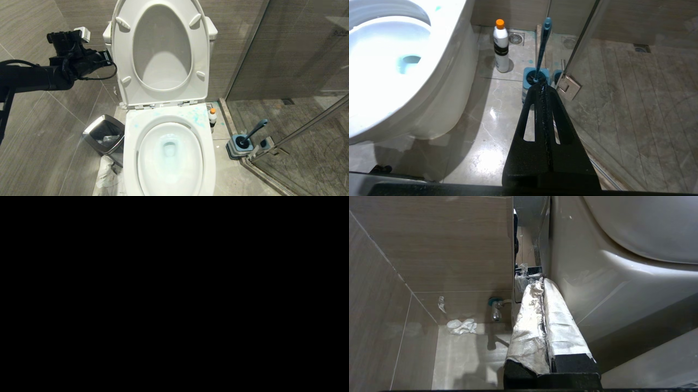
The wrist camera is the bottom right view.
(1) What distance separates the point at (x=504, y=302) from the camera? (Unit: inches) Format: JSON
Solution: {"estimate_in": 24.5}
